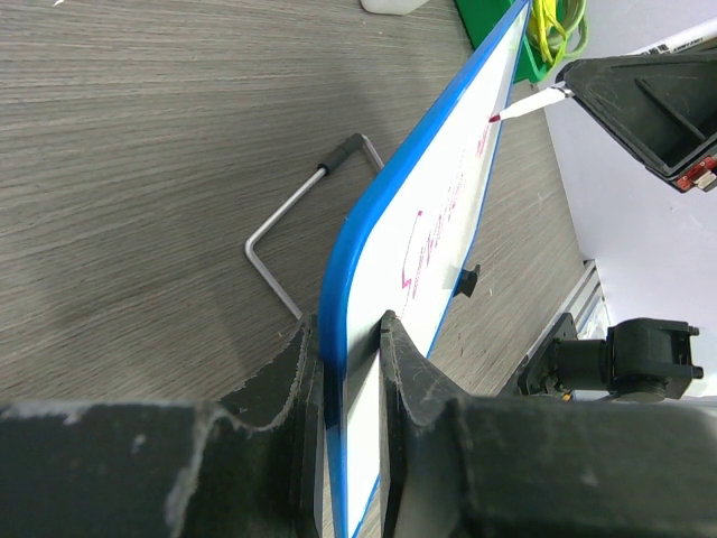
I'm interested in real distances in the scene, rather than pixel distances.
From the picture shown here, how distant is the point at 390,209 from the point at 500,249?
431 millimetres

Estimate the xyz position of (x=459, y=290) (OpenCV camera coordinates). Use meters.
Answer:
(0.092, 0.018, 0.402)

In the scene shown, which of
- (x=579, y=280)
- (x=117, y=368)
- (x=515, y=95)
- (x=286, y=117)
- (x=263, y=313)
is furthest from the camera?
(x=579, y=280)

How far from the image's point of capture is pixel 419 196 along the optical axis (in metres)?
0.15

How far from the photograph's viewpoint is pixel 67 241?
193 mm

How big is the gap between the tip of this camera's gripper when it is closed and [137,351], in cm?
12.0

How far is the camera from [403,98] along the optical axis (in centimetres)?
40.8

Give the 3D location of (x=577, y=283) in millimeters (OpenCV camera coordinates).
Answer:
(354, 19, 711)

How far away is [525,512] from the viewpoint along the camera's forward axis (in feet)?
0.10

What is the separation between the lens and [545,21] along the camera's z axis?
53.5 cm

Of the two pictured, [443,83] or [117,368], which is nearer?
[117,368]

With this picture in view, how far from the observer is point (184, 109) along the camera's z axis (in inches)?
9.57

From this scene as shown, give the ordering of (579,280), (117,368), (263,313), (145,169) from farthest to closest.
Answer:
(579,280)
(263,313)
(145,169)
(117,368)

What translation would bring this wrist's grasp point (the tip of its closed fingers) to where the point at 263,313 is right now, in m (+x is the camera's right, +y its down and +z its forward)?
(-0.054, 0.007, 0.114)

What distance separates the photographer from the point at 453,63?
1.613 feet

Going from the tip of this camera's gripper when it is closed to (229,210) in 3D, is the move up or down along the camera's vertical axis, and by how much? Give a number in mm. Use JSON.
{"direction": "up", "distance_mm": 54}

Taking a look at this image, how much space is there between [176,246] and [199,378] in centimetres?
7.0

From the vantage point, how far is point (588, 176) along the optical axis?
0.72 meters

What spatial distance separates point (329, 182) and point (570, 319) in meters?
0.47

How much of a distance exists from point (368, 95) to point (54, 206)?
0.26m

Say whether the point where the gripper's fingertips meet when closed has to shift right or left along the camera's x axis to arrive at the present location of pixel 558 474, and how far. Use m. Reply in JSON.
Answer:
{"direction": "right", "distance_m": 0.017}

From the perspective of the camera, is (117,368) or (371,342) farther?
(117,368)

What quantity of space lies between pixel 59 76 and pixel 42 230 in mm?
73

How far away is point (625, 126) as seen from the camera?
0.25 meters

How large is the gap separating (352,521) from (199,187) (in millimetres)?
185

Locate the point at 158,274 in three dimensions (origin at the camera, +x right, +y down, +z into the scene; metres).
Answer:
(-0.101, 0.001, 0.220)

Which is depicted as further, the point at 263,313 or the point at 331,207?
the point at 331,207
